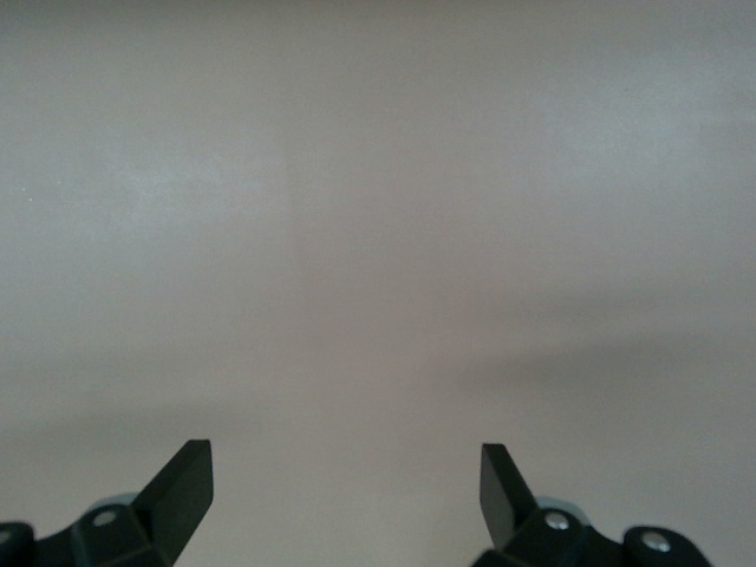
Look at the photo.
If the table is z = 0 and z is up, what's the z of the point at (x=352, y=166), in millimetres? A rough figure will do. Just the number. 0
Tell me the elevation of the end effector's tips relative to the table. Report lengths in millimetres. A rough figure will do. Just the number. 373
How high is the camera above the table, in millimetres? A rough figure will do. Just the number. 527
